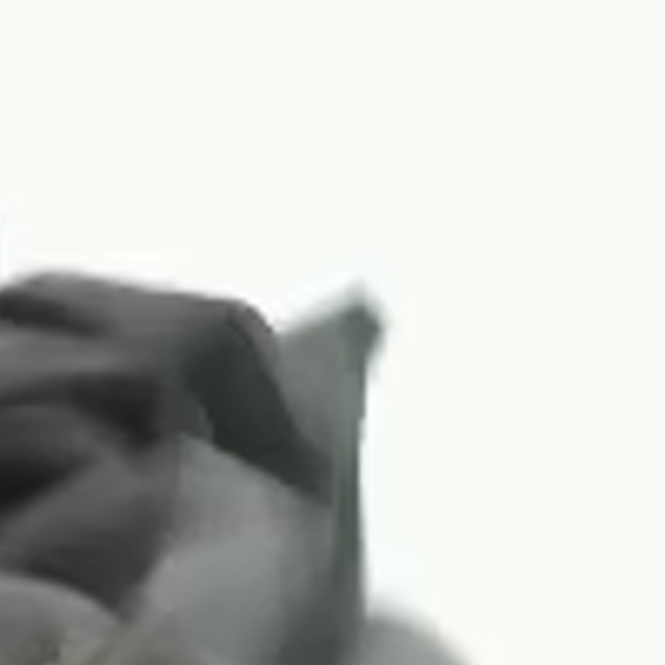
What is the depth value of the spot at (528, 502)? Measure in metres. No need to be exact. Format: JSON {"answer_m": 0.50}
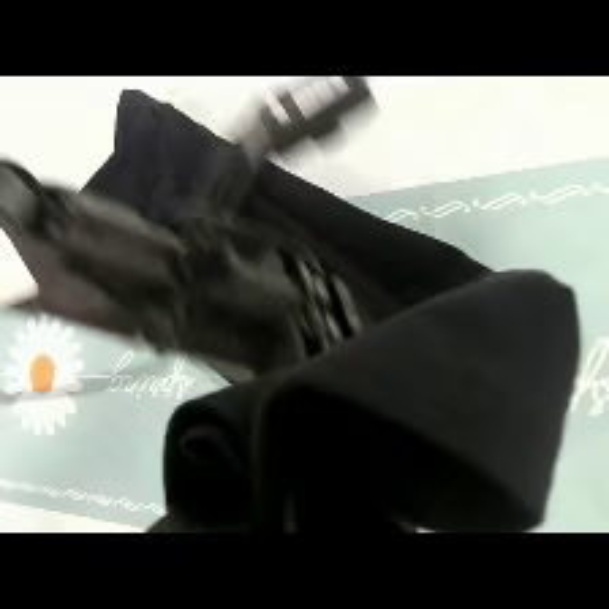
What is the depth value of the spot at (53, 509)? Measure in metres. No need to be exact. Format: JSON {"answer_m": 0.61}
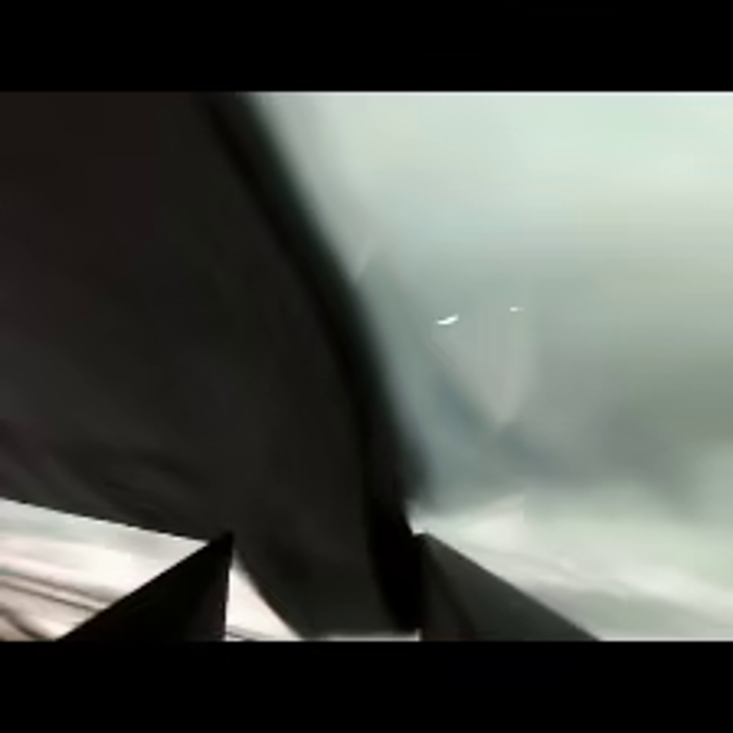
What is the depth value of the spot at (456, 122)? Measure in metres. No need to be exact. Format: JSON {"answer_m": 0.11}
